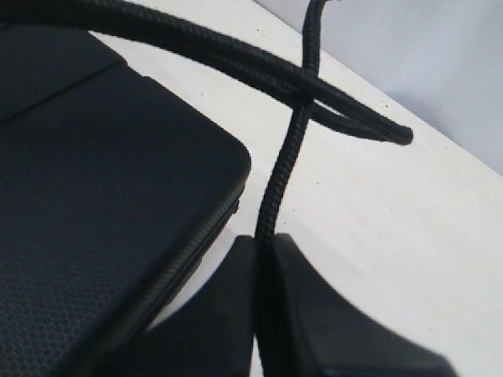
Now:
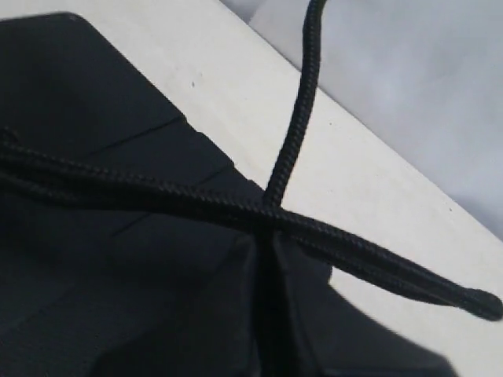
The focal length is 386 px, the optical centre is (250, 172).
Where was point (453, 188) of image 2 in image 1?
[388, 85]
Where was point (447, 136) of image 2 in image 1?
[379, 28]
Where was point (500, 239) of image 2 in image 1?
[437, 131]
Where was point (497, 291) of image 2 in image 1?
[435, 179]
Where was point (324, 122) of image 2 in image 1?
[251, 29]
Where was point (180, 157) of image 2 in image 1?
[56, 58]
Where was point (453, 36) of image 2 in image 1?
out of view
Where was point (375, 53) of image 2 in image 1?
out of view
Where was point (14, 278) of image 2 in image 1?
out of view
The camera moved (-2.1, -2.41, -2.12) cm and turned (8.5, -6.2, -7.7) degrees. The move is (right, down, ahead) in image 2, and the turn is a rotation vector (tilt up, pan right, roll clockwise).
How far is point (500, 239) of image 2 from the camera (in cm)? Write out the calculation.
In image 1: (437, 131)
Lens distortion: small
Without the rotation = (437, 131) rotated by (-8.5, 6.2, 7.7) degrees = (492, 217)
Shift in y = 217 − 239 = -22 px
Pixels from centre = 217 − 172 = 45 px
Depth = (focal length × move down − pixels from centre × move ahead) / shift = (386 × (-2.41) − 45 × (-2.12)) / (-22) = (-930.26 − (-95.4)) / (-22) = -834.86 / (-22) = 37.9 cm
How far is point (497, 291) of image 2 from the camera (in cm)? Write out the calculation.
In image 1: (435, 179)
Lens distortion: small
Without the rotation = (435, 179) rotated by (-8.5, 6.2, 7.7) degrees = (487, 269)
Shift in y = 269 − 291 = -22 px
Pixels from centre = 269 − 172 = 97 px
Depth = (focal length × move down − pixels from centre × move ahead) / shift = (386 × (-2.41) − 97 × (-2.12)) / (-22) = (-930.26 − (-205.64)) / (-22) = -724.62 / (-22) = 32.9 cm
